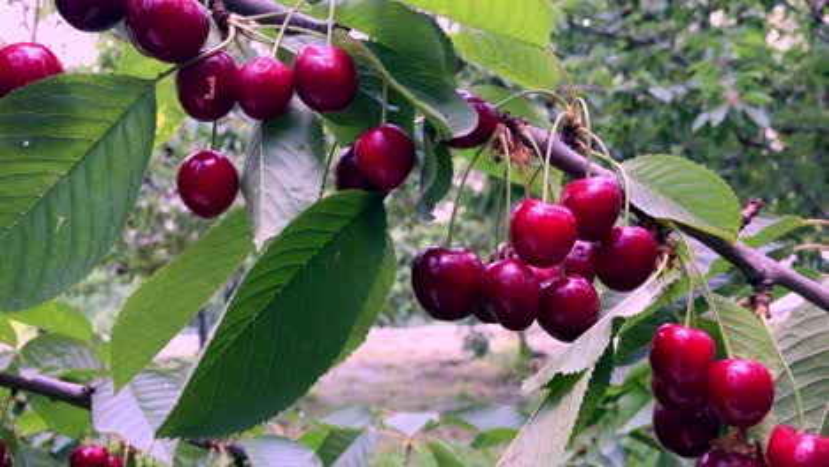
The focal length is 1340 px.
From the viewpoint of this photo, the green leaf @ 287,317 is three hundred ninety-six millimetres away.
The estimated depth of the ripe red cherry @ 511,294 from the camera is four hundred seventeen millimetres.
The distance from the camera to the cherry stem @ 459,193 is four hundred fifty-five millimetres.
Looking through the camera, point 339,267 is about four hundred two millimetres away.
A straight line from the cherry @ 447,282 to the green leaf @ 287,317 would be fifty-five millimetres long.
